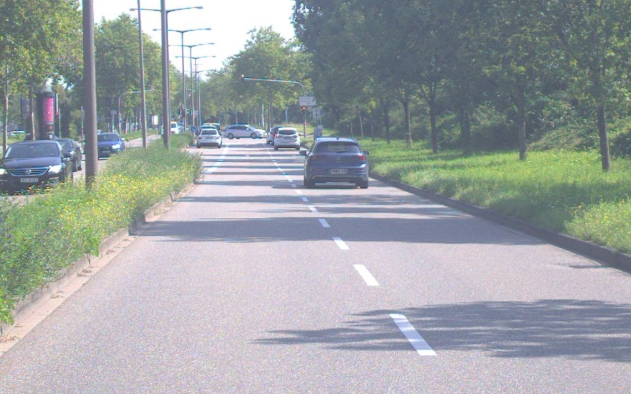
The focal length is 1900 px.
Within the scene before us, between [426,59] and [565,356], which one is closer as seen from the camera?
[565,356]

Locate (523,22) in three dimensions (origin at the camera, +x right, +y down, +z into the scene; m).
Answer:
(5.37, -4.49, 49.14)

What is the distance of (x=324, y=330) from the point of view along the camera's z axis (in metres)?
15.1

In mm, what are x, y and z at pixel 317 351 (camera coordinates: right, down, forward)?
(12, 1095, 13547)

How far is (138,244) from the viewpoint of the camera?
26106 mm

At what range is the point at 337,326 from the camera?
602 inches

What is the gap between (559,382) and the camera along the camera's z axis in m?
11.8

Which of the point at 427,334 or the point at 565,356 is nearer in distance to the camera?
the point at 565,356

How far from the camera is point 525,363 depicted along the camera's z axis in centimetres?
1295

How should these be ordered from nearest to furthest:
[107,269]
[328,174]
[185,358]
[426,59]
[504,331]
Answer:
[185,358] < [504,331] < [107,269] < [328,174] < [426,59]

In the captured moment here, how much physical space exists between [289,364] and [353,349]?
91 cm

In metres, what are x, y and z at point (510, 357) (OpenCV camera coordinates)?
(1.37, 1.12, 13.32)

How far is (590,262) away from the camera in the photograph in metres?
23.0

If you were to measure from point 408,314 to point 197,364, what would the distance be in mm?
3878

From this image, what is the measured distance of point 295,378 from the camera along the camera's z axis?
39.8 feet

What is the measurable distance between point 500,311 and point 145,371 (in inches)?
197

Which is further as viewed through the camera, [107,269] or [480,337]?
[107,269]

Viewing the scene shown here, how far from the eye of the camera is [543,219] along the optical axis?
99.7 ft

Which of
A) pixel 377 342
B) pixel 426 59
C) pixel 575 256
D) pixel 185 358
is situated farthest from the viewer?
pixel 426 59

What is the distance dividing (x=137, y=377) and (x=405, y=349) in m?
2.43

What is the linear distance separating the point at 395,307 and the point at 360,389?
5.41 m

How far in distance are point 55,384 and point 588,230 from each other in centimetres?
1507

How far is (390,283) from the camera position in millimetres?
19560
